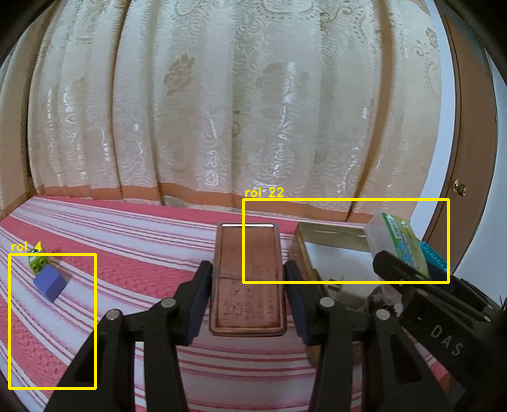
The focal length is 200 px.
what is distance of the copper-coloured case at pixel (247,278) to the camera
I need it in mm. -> 108 millimetres
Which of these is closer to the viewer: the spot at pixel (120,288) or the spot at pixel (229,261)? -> the spot at pixel (229,261)
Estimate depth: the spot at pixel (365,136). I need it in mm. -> 314 millimetres
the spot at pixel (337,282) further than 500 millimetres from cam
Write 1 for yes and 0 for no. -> 0
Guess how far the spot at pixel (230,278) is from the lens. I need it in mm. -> 107 millimetres
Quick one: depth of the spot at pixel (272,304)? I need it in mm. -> 97 millimetres
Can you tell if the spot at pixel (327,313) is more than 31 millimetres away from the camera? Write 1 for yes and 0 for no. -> 1
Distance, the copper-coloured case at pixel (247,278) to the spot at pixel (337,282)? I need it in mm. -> 165 millimetres
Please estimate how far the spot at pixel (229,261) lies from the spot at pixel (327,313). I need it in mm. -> 65 millimetres
